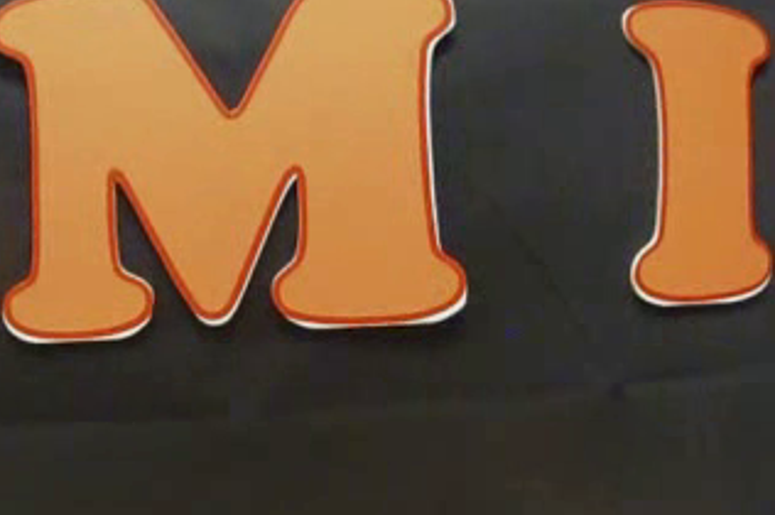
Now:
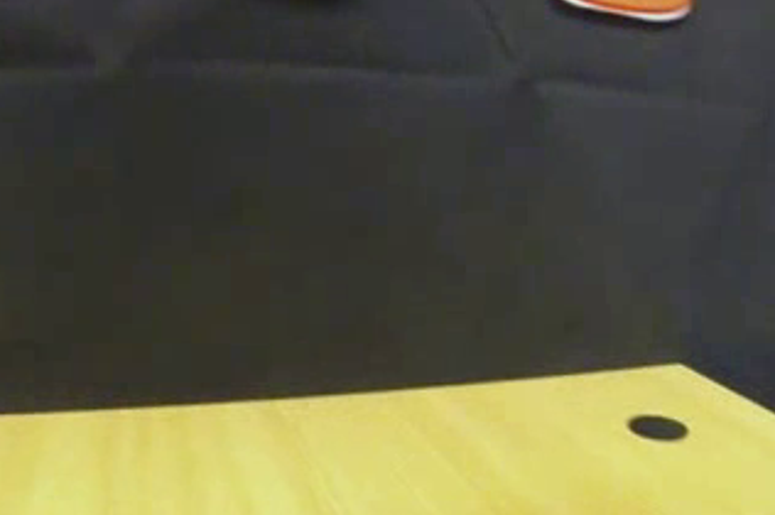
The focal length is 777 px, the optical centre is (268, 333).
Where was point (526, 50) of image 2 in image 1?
[617, 357]
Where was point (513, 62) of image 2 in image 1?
[606, 371]
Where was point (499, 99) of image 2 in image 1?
[593, 402]
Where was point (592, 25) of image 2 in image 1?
[678, 320]
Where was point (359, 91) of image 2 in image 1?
[466, 413]
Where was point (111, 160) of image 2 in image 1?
[250, 487]
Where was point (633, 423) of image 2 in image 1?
out of view
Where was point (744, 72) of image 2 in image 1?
out of view
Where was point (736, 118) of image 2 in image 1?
out of view
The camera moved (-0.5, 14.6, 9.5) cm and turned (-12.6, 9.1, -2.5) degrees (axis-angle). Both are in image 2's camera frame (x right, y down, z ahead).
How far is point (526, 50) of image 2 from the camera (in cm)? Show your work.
Same point in image 1: (617, 357)
Lens distortion: too large to triangulate
Depth by eye ≈ 56.1 cm
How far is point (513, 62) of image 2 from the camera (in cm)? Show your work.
Same point in image 1: (606, 371)
Lens distortion: too large to triangulate
Depth by eye ≈ 56.5 cm
